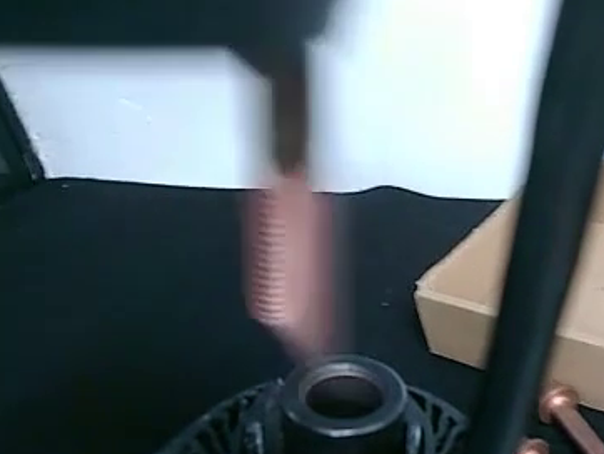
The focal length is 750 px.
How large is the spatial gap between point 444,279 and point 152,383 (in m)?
0.159

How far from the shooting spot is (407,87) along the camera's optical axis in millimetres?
485

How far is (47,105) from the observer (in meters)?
0.660

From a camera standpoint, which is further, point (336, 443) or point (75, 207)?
point (75, 207)

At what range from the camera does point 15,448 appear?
0.378 metres

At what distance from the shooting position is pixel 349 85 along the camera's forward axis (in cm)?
50.7

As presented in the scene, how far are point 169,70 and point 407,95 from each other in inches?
7.34

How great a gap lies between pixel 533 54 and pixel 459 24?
0.047 metres

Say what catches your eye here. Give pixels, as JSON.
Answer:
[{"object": "black cable", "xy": [549, 226]}, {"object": "box", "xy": [566, 332]}]

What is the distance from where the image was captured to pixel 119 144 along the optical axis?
0.640 meters

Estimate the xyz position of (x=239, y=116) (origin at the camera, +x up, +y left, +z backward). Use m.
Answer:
(0.080, 0.044, -0.563)

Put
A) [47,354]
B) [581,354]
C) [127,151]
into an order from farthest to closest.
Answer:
[127,151] → [47,354] → [581,354]

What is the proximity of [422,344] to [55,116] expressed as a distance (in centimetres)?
41.6

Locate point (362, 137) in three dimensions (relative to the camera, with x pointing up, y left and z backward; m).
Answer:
(0.061, -0.042, -0.521)

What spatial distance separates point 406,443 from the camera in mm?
115

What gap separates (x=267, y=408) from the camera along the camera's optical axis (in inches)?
4.70

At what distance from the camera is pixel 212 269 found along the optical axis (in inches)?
19.31

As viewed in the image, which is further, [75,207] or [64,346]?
[75,207]
